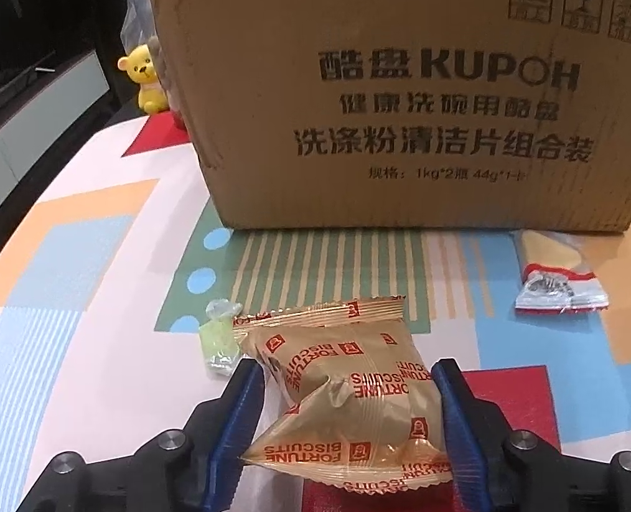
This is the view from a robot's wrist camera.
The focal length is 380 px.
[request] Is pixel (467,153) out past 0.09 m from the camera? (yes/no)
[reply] yes
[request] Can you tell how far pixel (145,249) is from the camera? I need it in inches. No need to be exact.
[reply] about 9 in
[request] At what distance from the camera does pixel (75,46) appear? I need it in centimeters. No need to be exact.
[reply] about 130 cm
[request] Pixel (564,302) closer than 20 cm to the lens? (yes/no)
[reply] yes
